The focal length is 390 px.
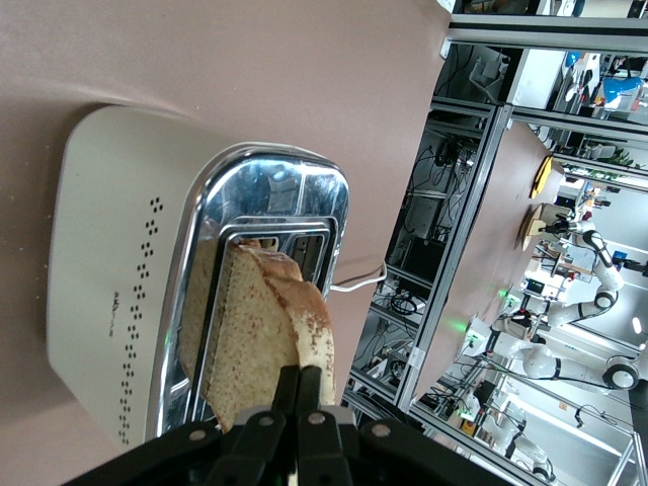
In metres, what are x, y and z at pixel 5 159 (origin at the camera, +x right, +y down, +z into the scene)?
(-0.225, -0.060, 0.273)

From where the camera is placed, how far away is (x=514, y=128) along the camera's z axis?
1.386 meters

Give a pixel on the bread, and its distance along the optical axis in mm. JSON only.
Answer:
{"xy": [257, 344], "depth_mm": 178}

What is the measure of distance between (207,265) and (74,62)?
202 mm

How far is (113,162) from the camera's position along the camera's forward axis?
24.3 centimetres

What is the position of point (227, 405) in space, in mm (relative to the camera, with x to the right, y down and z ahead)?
(-50, 80, 195)

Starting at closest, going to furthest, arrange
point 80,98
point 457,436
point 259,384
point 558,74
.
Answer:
1. point 259,384
2. point 80,98
3. point 457,436
4. point 558,74

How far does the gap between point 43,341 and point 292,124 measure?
34.4cm

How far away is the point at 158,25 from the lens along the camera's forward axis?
323mm

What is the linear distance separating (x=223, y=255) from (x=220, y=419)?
0.281 feet

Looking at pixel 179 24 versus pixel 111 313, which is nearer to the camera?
pixel 111 313

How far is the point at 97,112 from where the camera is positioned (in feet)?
0.925

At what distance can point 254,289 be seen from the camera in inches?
7.41

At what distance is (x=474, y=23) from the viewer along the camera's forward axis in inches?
27.54

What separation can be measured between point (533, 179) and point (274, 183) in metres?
2.117

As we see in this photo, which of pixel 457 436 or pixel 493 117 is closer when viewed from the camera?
pixel 493 117

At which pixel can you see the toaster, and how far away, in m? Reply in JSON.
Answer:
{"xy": [133, 272], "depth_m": 0.229}

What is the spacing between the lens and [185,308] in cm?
21.4

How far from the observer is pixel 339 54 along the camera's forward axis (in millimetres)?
514
